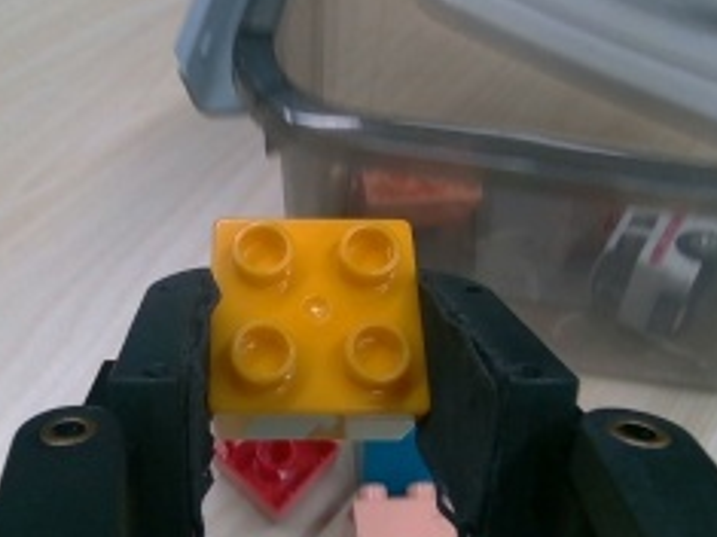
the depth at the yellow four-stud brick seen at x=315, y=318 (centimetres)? approximately 9.9 centimetres
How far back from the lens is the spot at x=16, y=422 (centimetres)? approximately 23.5 centimetres
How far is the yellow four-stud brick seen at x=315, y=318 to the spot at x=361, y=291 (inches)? approximately 0.4 inches
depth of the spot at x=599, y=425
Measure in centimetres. approximately 7.3 centimetres
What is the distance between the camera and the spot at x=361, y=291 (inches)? approximately 4.1 inches
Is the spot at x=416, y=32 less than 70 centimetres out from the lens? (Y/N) Y
